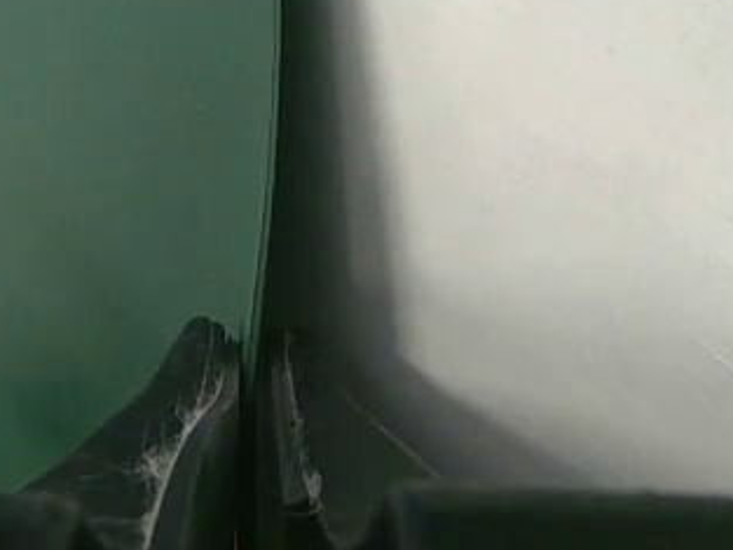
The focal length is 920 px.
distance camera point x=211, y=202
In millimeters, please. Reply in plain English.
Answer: The camera sees point x=211, y=202 at a depth of 164 millimetres.
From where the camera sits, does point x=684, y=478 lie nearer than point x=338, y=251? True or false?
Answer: true
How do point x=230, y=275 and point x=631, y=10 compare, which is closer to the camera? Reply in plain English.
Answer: Measured from the camera, the closer of point x=230, y=275 and point x=631, y=10 is point x=631, y=10.
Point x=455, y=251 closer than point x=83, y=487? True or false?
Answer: false
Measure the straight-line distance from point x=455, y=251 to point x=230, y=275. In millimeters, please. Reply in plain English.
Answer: The real-world distance between point x=455, y=251 and point x=230, y=275 is approximately 54 millimetres.
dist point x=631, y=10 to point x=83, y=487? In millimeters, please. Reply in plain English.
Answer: From point x=631, y=10 to point x=83, y=487 it is 64 millimetres.
